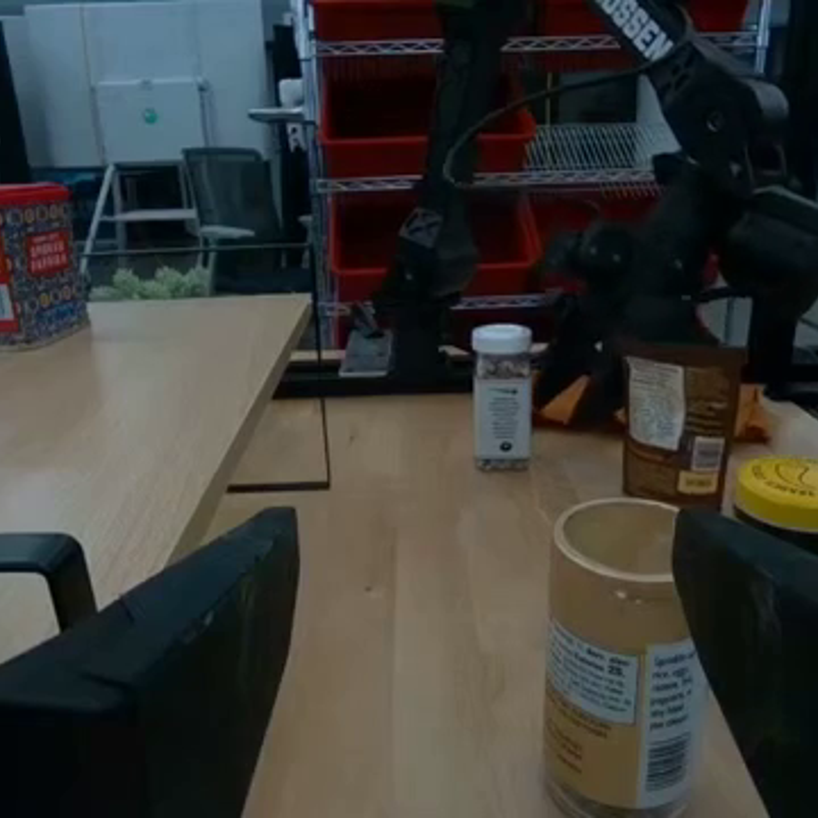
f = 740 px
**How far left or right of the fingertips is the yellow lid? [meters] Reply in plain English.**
Should be 0.139 m to the right.

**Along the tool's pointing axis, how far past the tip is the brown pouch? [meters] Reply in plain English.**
Something like 0.304 m.

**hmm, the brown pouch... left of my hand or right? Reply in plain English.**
Right, no doubt.

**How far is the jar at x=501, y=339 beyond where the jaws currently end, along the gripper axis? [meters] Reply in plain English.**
Around 0.429 m forward.

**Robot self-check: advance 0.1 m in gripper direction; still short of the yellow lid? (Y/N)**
Y

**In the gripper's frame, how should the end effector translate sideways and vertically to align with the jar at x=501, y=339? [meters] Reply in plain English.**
It's 0.045 m to the right and 0.076 m down in the gripper's frame.

